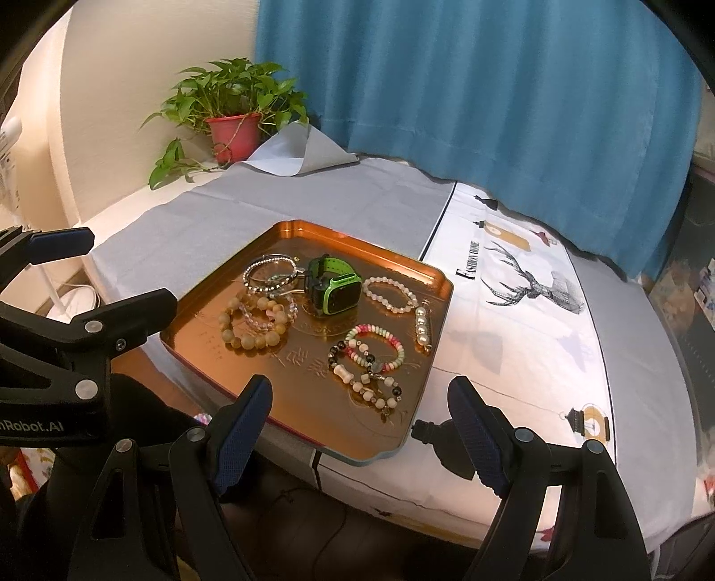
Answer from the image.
Input: Give the 3D coordinates of the potted plant relative to the camera origin, in inches, with the axis convention x right, y up, z backward.
Output: (-11.6, 18.9, -19.3)
Input: position of the watch wrt camera, x right, y up, z backward, units inches?
Output: (-0.9, 0.5, -10.1)
